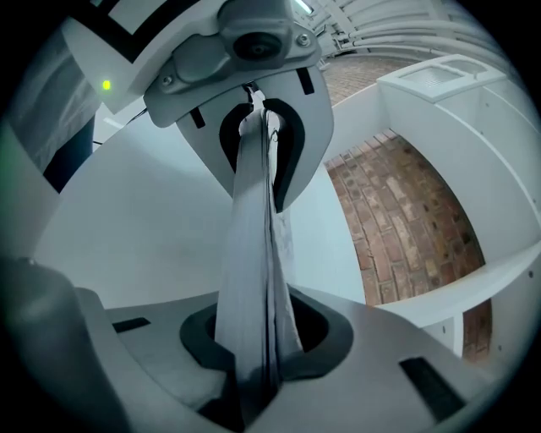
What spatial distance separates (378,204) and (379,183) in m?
0.106

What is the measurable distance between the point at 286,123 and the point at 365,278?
554 mm

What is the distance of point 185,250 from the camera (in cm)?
10.3

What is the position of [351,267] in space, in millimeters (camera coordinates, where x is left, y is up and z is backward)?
(-271, -161, -370)

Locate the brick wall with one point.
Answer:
[405,221]

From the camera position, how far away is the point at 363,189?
52.7 centimetres

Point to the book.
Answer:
(254, 245)

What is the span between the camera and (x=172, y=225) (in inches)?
4.01

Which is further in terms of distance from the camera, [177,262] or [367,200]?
[367,200]

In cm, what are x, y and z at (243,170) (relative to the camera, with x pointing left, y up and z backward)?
(1.8, 3.3, -8.2)

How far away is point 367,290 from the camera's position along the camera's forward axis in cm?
36.9

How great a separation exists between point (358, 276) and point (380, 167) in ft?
1.710

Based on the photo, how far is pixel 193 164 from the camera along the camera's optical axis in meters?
0.138

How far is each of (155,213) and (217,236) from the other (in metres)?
0.066

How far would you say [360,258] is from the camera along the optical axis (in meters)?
0.436

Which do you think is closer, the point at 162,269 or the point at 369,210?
the point at 162,269

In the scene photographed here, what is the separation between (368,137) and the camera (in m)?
0.497

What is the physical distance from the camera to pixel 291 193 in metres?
0.104
